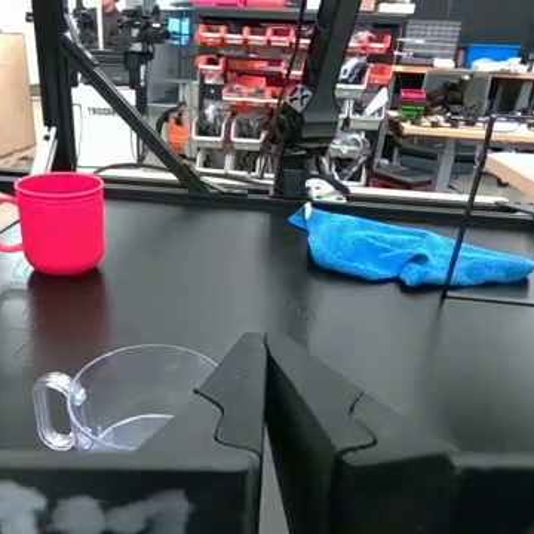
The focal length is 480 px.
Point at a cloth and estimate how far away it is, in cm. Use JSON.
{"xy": [376, 251], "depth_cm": 54.7}
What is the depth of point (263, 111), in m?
2.352
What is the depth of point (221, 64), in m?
2.412
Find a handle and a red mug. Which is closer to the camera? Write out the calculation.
Handle: pixel (9, 249), depth ≈ 50.0 cm
Red mug: pixel (58, 198), depth ≈ 45.0 cm
Compare the depths: 45.0 < 50.0
Closer: red mug
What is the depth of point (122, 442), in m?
0.239
